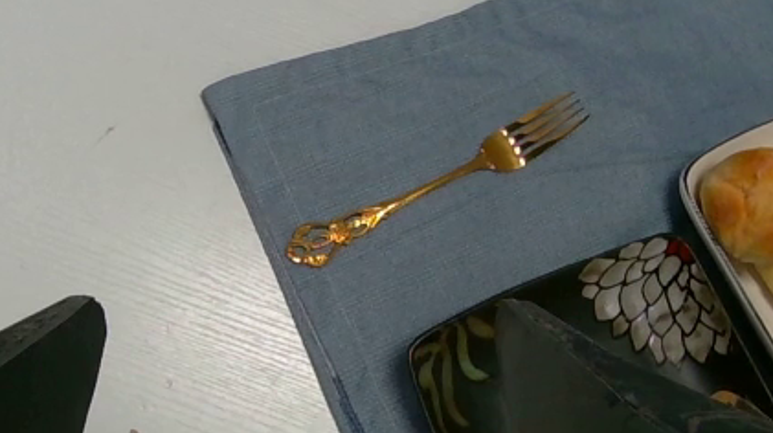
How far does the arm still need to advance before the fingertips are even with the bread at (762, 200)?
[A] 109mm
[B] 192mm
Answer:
[B] 192mm
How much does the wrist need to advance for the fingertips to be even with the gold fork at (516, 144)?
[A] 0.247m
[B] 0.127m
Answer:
[A] 0.247m
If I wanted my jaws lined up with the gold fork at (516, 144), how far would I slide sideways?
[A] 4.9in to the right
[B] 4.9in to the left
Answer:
[A] 4.9in to the right
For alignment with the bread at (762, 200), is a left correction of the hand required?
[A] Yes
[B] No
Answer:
[B] No
